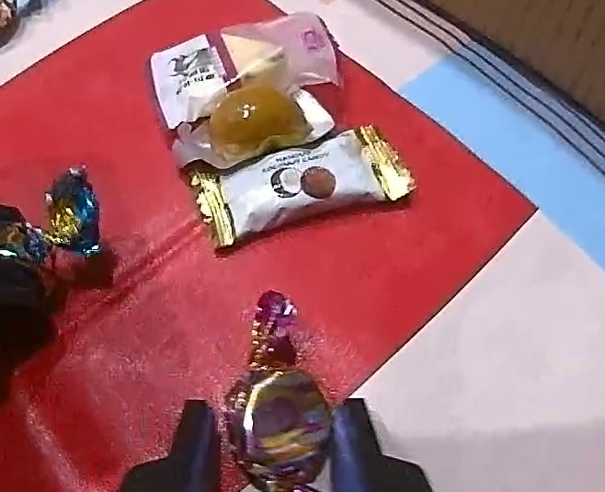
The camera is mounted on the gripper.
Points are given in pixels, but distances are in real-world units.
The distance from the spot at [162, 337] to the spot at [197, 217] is 4cm.
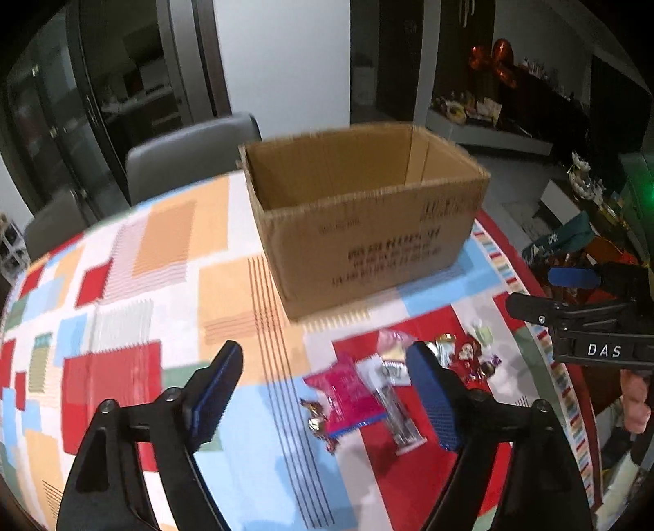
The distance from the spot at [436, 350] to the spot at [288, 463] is 20cm.
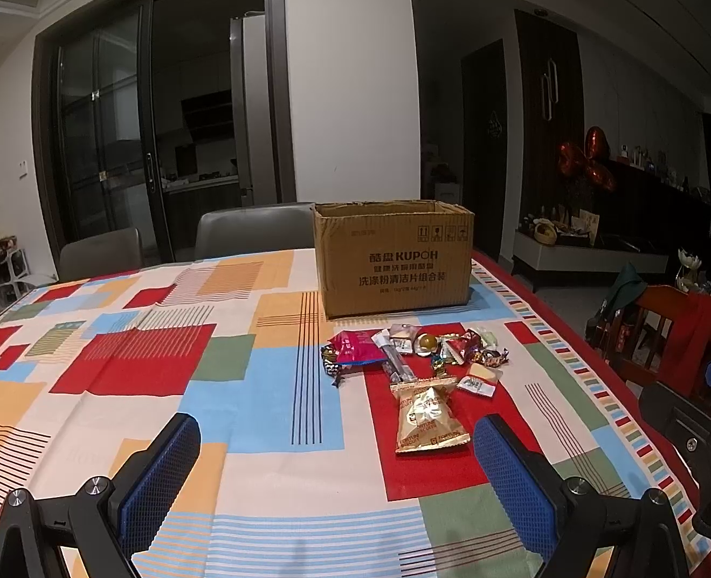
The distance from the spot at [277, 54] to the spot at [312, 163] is 58cm.
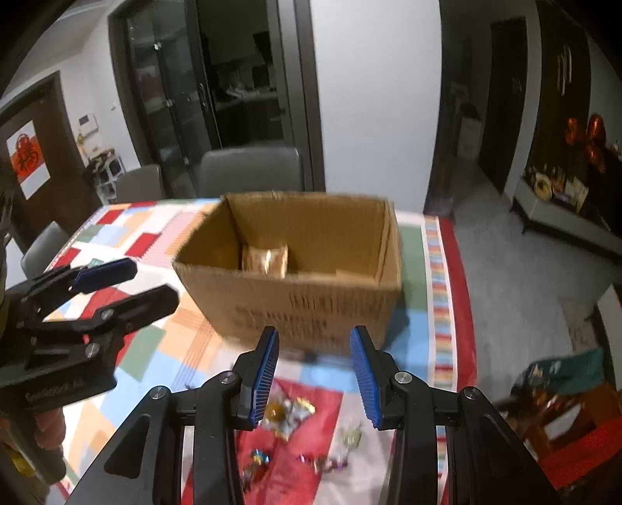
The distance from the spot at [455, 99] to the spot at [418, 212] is 251cm.
